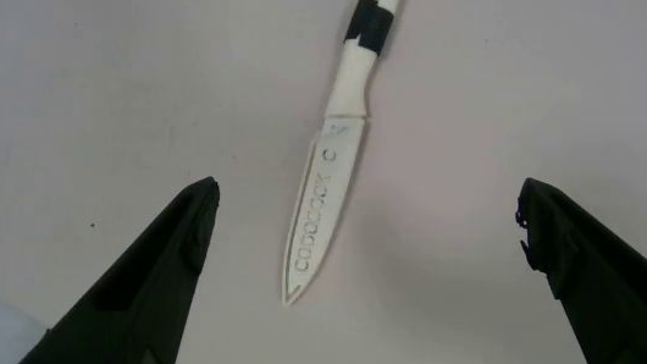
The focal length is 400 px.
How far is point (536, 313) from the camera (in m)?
0.231
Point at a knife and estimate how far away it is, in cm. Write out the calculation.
Pixel: (335, 149)
Edges: (316, 135), (358, 147)
Size in pixels = √((358 - 316)² + (147 - 135)²) = 44 px
Actual size ≈ 2.6 cm
Depth = focal length × actual size / size in pixels = 400 × 2.6 / 44 = 23.6 cm
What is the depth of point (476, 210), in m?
0.234
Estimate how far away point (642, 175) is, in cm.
23.3
